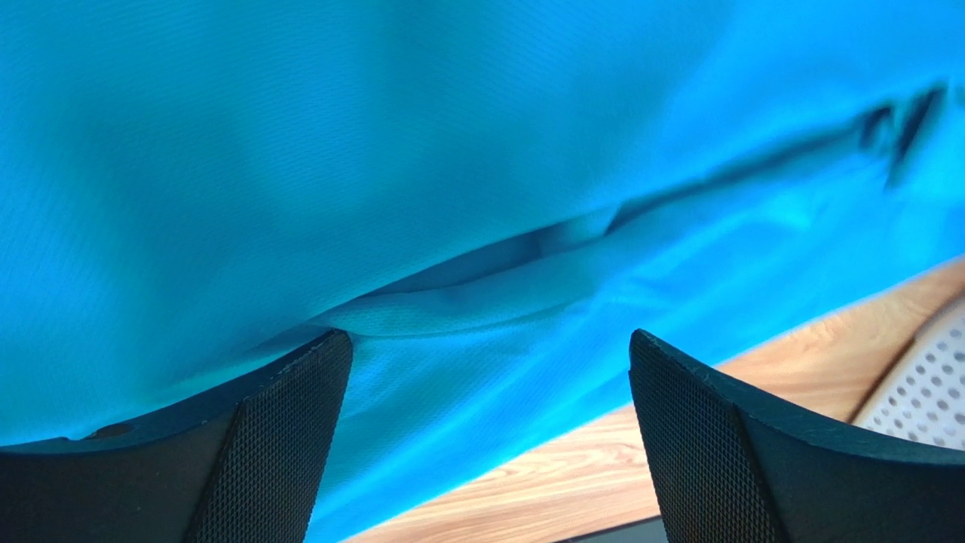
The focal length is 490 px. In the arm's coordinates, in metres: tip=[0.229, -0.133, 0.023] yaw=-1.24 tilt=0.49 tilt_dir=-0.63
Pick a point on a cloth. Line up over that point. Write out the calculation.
Cloth: pixel (480, 182)
Going straight down, the gripper lands at: (472, 316)
Gap right in the image: about 0.005 m
Gap up in the image: about 0.043 m
Image right, in the arm's axes = (cos(yaw), sin(yaw)) = (cos(-1.24), sin(-1.24)) = (0.325, -0.946)
Image up, in the arm's axes = (-sin(yaw), cos(yaw)) = (0.946, 0.325)
Move = gap right * image right + gap up * image up = 0.005 * (0.325, -0.946) + 0.043 * (0.946, 0.325) = (0.042, 0.009) m
New position = tip + move = (0.229, -0.133) + (0.042, 0.009) = (0.271, -0.124) m
Distance to move = sqrt(0.042^2 + 0.009^2) = 0.043 m
Lined up before moving (within 0.02 m)? 0.043 >= 0.02, so no
